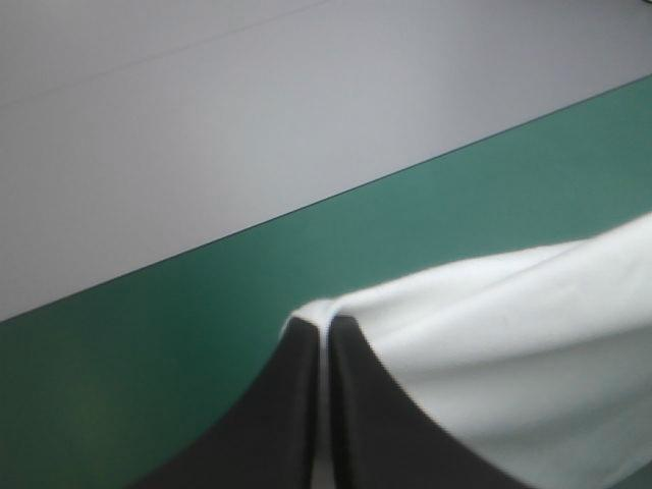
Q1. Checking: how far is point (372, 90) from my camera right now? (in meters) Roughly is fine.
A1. 0.70

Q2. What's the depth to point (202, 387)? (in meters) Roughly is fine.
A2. 0.47

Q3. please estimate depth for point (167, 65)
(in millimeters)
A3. 776

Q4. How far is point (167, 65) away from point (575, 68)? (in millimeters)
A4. 584

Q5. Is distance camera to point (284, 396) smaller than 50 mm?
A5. no

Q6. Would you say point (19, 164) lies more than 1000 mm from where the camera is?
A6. no

